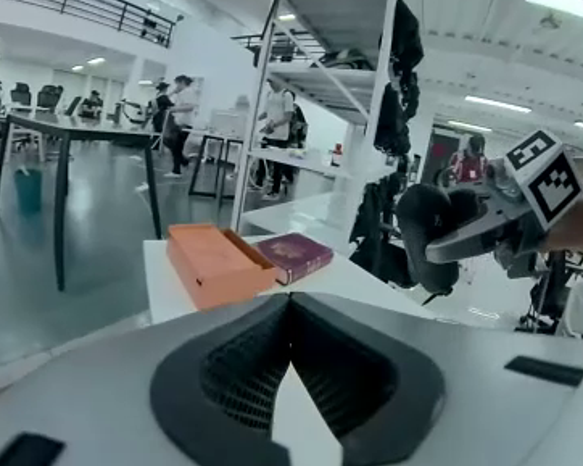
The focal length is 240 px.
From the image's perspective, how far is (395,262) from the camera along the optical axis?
1.525m

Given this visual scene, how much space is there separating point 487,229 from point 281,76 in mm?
1268

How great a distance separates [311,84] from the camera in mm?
1198

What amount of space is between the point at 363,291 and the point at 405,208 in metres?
0.463

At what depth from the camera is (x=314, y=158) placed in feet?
3.629

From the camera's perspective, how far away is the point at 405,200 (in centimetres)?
25.6

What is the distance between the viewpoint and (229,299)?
1.703 ft

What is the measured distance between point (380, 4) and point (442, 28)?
2520 mm

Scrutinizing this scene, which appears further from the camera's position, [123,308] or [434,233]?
[123,308]

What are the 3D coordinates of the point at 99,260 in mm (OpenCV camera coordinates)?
(-1091, 206, 1194)

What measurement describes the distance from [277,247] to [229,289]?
0.784ft

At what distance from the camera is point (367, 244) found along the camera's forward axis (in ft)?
4.858

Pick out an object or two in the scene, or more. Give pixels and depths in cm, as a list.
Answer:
- case [435, 234]: 24.9 cm

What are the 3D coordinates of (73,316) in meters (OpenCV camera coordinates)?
(-0.892, 0.400, 0.814)

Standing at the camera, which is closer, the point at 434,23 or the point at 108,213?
the point at 108,213

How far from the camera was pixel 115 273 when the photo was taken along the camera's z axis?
3.794 ft

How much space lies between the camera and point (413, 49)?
36.73 inches

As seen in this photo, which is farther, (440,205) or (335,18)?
(335,18)
